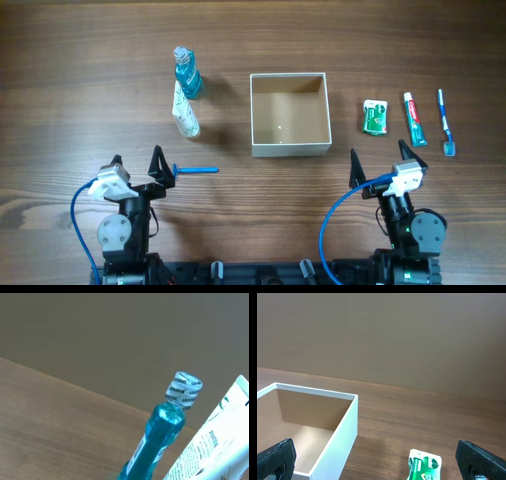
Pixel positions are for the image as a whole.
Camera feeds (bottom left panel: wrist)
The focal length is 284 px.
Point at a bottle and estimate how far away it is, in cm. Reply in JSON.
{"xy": [160, 443], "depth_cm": 31.6}
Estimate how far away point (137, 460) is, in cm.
34.1
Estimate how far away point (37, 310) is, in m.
0.56
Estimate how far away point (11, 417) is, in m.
0.44
